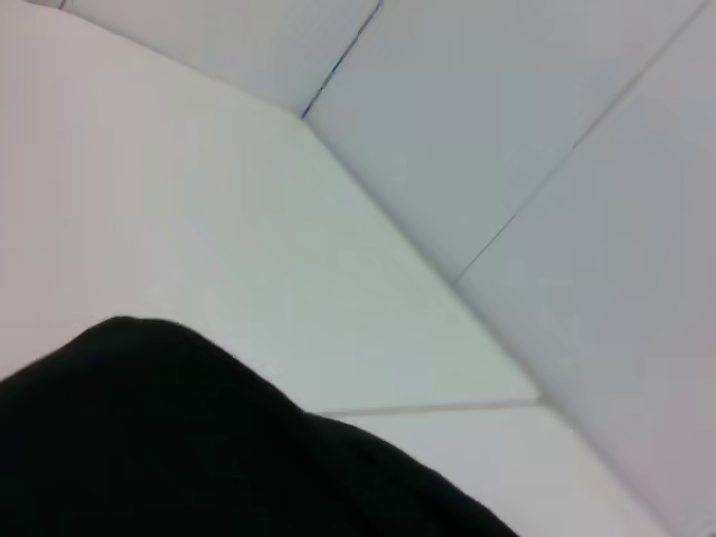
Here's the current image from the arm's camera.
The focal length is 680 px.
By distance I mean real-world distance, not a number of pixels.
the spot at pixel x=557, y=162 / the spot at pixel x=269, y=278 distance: 15 inches
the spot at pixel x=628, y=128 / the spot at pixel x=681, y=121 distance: 2 inches
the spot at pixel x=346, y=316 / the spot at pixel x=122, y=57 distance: 16 inches
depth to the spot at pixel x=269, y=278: 22 inches
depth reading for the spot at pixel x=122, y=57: 30 inches
